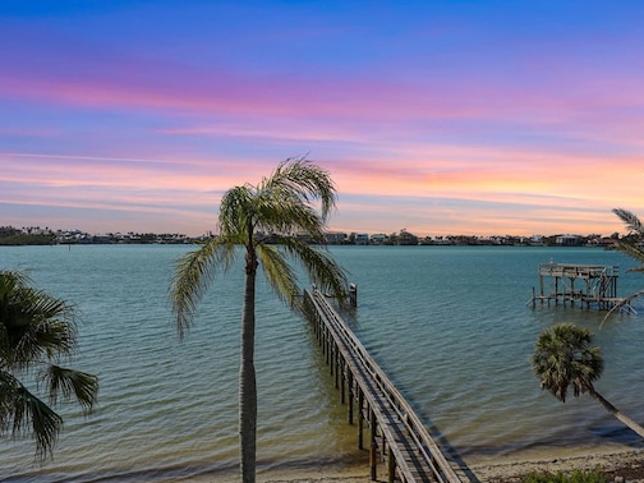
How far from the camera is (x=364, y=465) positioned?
18179mm

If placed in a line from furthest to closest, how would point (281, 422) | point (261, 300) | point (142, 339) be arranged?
point (261, 300), point (142, 339), point (281, 422)

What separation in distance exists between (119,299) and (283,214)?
2155 inches

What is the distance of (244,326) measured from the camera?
33.0ft

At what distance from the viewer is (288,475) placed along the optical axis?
1751 cm

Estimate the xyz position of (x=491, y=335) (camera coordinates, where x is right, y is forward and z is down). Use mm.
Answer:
(12011, 40960, 6669)

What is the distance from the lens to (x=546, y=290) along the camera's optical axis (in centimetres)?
7632

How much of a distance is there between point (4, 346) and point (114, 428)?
1415cm

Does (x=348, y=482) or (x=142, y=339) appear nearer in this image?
(x=348, y=482)

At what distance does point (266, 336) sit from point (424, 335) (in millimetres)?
11050

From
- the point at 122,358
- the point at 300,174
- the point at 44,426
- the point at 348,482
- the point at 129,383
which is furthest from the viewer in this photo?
the point at 122,358

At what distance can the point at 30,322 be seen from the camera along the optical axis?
340 inches

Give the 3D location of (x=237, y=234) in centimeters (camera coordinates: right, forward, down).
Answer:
(-145, 978, -12)

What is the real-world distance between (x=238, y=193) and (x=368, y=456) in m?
12.6

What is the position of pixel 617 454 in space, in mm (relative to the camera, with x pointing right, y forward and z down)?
(9716, 19014, 6991)

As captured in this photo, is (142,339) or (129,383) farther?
(142,339)

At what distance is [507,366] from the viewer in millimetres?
31123

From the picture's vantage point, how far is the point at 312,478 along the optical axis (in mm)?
17218

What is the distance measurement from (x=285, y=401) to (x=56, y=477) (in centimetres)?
969

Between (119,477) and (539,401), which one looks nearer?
(119,477)

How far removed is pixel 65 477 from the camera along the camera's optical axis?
17.4m

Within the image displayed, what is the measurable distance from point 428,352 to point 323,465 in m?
17.5

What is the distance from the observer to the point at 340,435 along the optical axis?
68.6 feet
